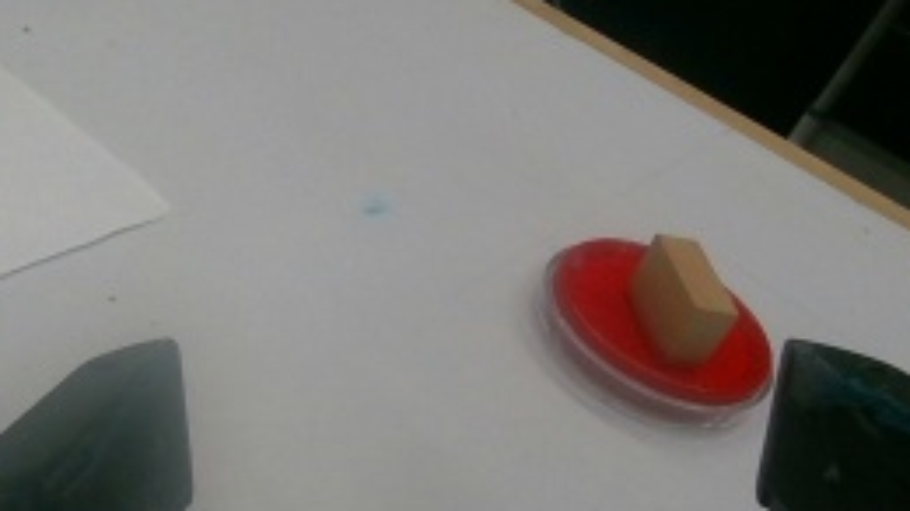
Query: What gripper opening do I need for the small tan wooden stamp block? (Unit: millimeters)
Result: Approx. 25 mm.
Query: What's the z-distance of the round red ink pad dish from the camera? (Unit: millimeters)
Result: Approx. 228 mm.
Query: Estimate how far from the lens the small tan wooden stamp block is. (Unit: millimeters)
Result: Approx. 216 mm.
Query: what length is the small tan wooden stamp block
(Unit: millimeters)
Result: Approx. 38 mm.
